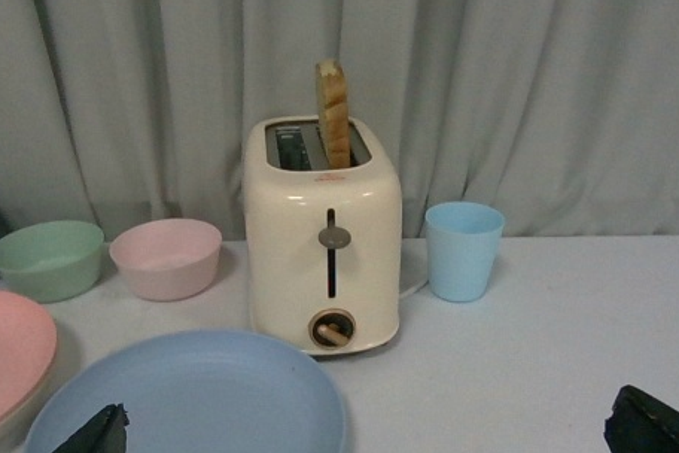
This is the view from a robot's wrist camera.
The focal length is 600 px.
breadth of the pink bowl: 115 mm
the pink bowl depth estimate: 675 mm
depth reading for the blue plate: 447 mm
